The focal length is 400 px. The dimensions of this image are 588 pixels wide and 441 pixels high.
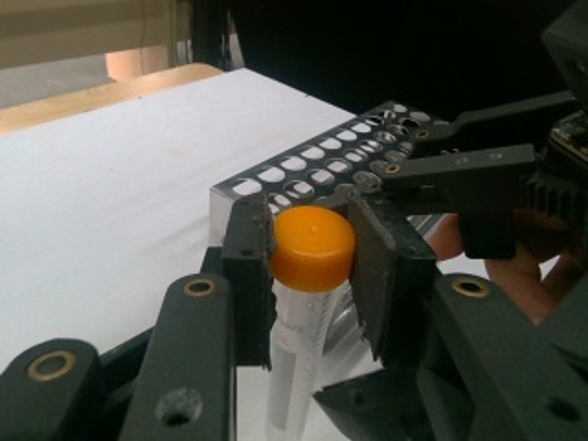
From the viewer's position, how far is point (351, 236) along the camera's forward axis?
0.354 feet

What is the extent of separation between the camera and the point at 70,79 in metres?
2.031

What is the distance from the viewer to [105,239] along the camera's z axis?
0.292m

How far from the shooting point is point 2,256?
26.3 centimetres

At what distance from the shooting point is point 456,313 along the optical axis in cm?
6.5

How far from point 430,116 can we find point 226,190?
0.228 meters

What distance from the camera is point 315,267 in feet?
0.315

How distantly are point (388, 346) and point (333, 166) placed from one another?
21.1 cm

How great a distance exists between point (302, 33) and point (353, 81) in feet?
0.793

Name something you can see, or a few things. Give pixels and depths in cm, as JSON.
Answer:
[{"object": "orange cap", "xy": [315, 248], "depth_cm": 9.9}]

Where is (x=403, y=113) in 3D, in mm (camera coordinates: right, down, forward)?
(101, -100, 379)

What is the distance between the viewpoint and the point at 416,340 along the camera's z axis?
0.081 m

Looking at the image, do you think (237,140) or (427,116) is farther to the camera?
(237,140)

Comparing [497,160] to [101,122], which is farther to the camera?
[101,122]

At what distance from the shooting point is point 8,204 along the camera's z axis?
0.995 ft

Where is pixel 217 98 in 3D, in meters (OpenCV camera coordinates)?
(-0.101, -0.162, 0.520)

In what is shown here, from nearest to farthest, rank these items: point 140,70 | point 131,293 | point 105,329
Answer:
point 105,329 → point 131,293 → point 140,70
